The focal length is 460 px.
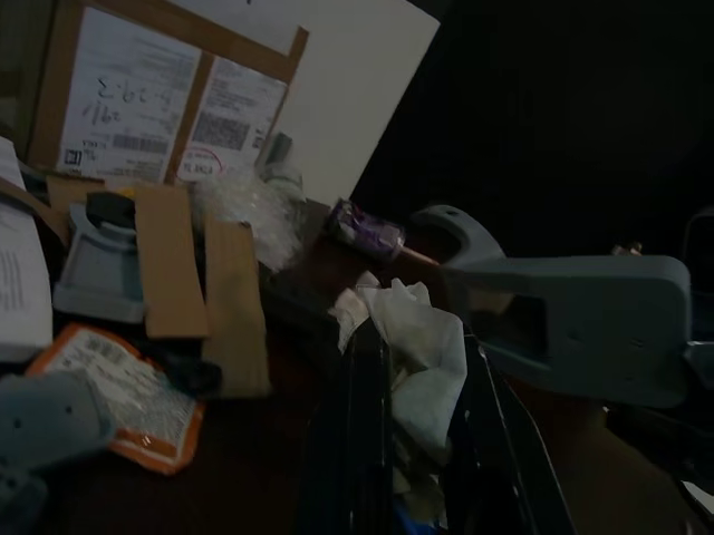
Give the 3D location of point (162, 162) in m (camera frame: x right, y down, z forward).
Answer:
(-0.193, -0.097, 0.427)

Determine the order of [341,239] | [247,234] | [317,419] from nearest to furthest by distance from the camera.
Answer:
[317,419] < [247,234] < [341,239]

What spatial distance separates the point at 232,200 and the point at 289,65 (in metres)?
0.187

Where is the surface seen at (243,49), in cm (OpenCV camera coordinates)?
(-11.7, -20.6, 43.2)

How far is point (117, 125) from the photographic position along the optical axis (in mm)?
380

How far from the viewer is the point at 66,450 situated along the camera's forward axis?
0.195m

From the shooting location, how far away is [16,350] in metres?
0.217

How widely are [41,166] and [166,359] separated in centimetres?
20.6

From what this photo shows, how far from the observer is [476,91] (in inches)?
34.19

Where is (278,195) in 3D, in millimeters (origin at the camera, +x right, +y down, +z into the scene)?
(-84, -67, 437)

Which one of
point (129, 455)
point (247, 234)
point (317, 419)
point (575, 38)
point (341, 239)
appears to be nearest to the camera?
point (317, 419)

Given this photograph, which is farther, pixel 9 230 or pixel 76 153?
pixel 76 153

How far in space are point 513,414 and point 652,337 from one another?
0.292ft

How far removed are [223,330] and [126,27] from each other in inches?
9.82

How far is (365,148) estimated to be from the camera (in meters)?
0.885

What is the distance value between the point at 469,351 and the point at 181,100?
412 millimetres

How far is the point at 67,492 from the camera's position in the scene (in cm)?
19.2

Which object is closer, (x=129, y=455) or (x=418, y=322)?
(x=418, y=322)

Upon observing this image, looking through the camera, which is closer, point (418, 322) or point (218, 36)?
point (418, 322)

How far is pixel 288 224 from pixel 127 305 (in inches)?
7.46

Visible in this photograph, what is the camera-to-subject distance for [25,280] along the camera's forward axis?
0.768 feet

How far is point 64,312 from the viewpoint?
26.0cm

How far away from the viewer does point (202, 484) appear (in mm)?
230
